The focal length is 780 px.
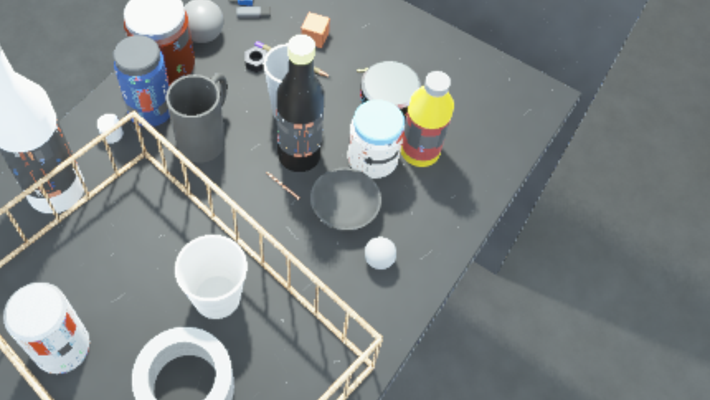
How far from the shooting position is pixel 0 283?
95.0 centimetres

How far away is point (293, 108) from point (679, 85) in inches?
68.77

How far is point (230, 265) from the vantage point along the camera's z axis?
94.4 cm

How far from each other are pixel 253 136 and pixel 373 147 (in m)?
0.190

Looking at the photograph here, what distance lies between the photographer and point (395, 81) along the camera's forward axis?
3.618ft

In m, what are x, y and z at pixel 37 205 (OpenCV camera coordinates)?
(-0.414, 0.007, 0.988)

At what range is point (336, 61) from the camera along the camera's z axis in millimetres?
1158

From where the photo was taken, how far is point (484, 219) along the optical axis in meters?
1.046

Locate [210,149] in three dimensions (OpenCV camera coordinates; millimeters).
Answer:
(-195, -69, 1037)

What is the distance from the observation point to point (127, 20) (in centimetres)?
101.9

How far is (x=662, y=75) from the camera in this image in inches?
92.44

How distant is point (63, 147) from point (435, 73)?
465 millimetres

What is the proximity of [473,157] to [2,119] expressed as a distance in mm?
611

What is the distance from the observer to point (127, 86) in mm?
993
